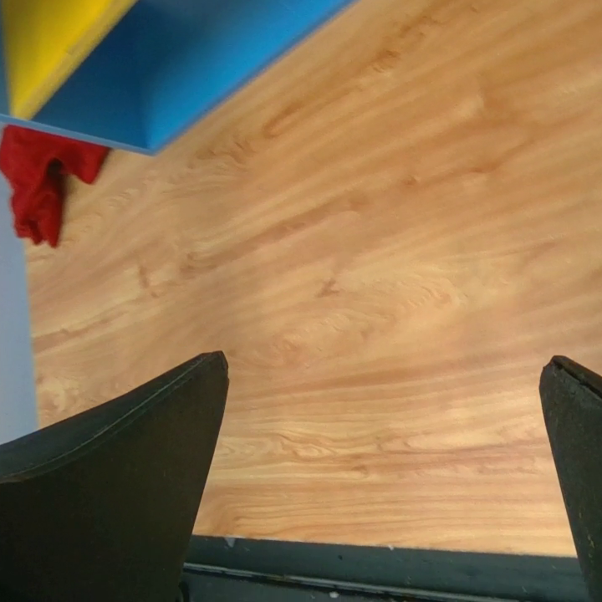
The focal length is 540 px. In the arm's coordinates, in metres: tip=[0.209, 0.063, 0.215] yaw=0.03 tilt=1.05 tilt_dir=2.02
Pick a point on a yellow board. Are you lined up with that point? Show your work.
Yellow board: at (56, 30)
Going straight down, the gripper lands at: (590, 336)
Gap right in the picture ≈ -0.369 m
Gap up in the picture ≈ 0.243 m
Picture right, in the arm's axes = (cos(yaw), sin(yaw)) = (cos(0.03), sin(0.03)) = (1.000, 0.030)
Picture up, in the arm's axes = (-sin(yaw), cos(yaw)) = (-0.030, 1.000)
Move = gap right · picture right + gap up · picture up = -0.369 · (1.000, 0.030) + 0.243 · (-0.030, 1.000) = (-0.376, 0.232) m
Target = tip + move = (0.209, 0.063) + (-0.376, 0.232) = (-0.167, 0.295) m
Length of the move = √((-0.376)² + 0.232²) = 0.442 m
Lined up (within 0.02 m)? 0.442 ≥ 0.02, so no
